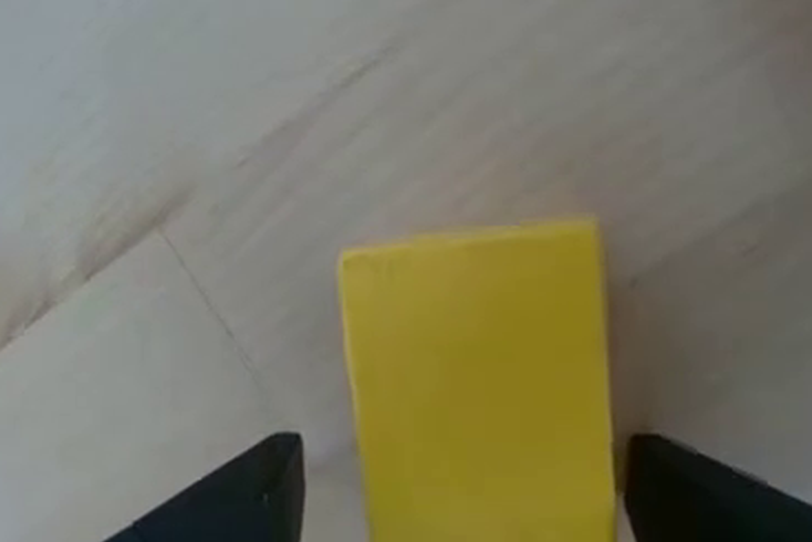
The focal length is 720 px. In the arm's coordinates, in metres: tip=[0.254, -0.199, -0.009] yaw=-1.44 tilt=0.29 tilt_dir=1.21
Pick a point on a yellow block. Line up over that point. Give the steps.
Yellow block: pixel (474, 304)
Spot straight below the gripper: (476, 465)
Offset right in the image ≈ 0.002 m
Offset up in the image ≈ 0.028 m
Image right, in the arm's axes = (cos(yaw), sin(yaw)) = (cos(-1.44), sin(-1.44)) = (0.130, -0.991)
Image up, in the arm's axes = (-sin(yaw), cos(yaw)) = (0.991, 0.130)
Move = offset right × image right + offset up × image up = 0.002 × (0.130, -0.991) + 0.028 × (0.991, 0.130) = (0.028, 0.002) m
Goal = tip + move = (0.254, -0.199) + (0.028, 0.002) = (0.282, -0.197) m
Distance to move = √(0.028² + 0.002²) = 0.028 m
Lined up before the move (within 0.02 m)? 0.028 ≥ 0.02, so no
